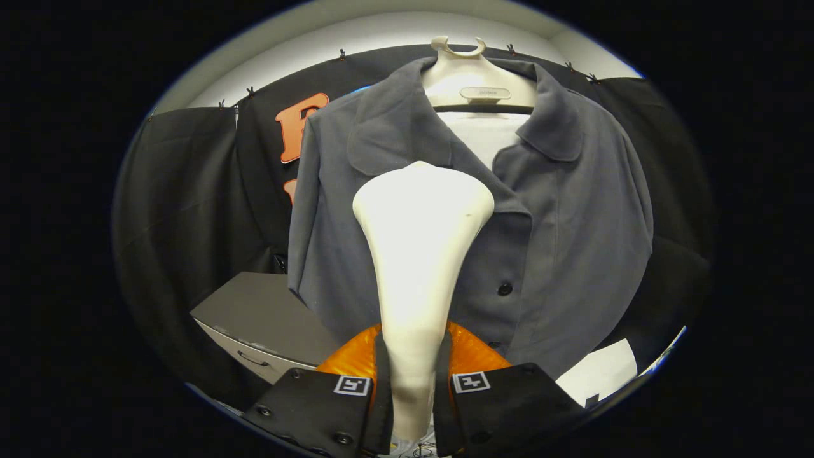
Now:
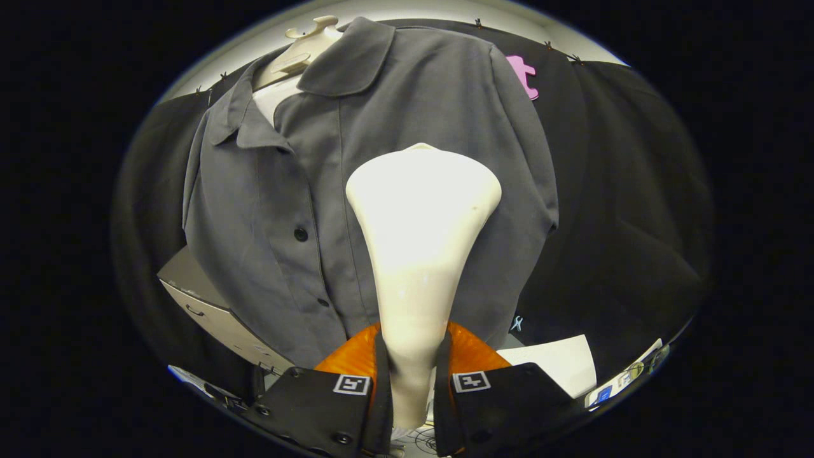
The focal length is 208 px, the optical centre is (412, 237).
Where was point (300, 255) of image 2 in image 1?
[497, 301]
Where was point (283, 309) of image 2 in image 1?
hidden
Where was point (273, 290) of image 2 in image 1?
hidden
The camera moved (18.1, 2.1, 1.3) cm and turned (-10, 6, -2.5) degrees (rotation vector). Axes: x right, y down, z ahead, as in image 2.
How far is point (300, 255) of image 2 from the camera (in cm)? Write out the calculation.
Match in image 1: (497, 301)
Lens distortion: too large to triangulate
Depth ≈ 19.7 cm
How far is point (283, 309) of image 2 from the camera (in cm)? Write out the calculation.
Match in image 1: hidden, so can't triangulate
Depth ≈ 24.5 cm
